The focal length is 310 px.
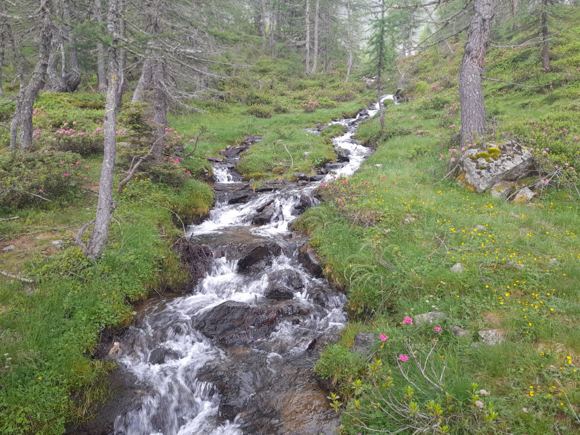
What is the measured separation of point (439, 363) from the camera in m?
3.88

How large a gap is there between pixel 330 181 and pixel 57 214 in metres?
7.61

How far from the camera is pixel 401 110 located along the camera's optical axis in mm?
22422

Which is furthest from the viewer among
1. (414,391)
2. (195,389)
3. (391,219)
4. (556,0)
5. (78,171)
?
(556,0)

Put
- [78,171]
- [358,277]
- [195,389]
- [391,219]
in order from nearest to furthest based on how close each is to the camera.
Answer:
[195,389] → [358,277] → [391,219] → [78,171]

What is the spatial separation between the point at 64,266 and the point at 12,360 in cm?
192

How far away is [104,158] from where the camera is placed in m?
5.75

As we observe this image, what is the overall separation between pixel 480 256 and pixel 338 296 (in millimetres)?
2804

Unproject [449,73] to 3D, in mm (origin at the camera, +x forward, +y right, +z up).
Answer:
(25781, 13414, 12068)

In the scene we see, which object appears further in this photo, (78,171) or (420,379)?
(78,171)

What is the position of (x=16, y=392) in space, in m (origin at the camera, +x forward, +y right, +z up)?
(3.72, -3.31, -2.12)

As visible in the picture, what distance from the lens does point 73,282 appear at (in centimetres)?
538

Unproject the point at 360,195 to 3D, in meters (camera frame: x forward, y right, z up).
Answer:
(8.81, 2.03, 0.64)

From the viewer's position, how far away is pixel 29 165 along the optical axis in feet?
27.1

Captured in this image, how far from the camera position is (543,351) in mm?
3656

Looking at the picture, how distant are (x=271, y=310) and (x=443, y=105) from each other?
19.2 m

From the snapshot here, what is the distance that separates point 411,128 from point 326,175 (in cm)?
687

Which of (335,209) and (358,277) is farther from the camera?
(335,209)

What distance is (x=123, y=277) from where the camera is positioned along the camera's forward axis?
604cm

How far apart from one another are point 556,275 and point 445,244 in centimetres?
183

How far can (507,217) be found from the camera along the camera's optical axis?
7086mm

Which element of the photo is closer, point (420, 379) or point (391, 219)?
point (420, 379)

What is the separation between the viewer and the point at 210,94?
79.4 ft
